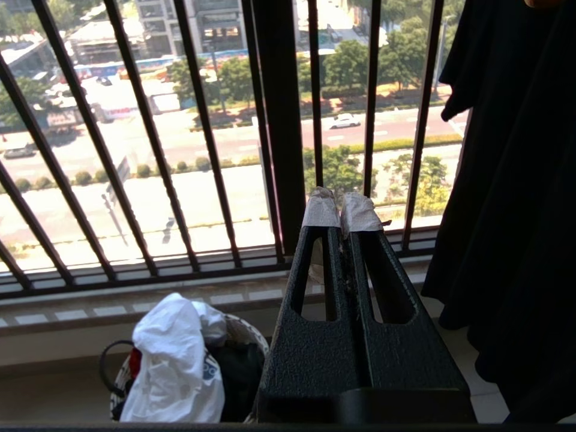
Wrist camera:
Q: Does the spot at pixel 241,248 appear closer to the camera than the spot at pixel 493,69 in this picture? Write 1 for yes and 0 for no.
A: 0
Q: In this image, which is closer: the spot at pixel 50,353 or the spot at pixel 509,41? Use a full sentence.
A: For the spot at pixel 50,353 versus the spot at pixel 509,41, closer to the camera is the spot at pixel 509,41.
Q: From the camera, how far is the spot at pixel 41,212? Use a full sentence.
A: The distance from the camera to the spot at pixel 41,212 is 104.8 centimetres.
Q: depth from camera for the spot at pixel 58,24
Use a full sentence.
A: The range from the camera to the spot at pixel 58,24 is 75.0 centimetres.
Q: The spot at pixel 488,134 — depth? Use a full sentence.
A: The distance from the camera to the spot at pixel 488,134 is 49.3 centimetres.
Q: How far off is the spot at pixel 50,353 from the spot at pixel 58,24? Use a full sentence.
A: distance from the spot at pixel 58,24 to the spot at pixel 50,353 is roughly 101.6 centimetres
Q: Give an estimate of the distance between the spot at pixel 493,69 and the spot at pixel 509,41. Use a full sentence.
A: The segment joining the spot at pixel 493,69 and the spot at pixel 509,41 has a length of 3.7 centimetres.
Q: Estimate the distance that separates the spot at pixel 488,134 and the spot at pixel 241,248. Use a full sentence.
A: In the real scene, the spot at pixel 488,134 and the spot at pixel 241,248 are separated by 81.8 centimetres, point to point.
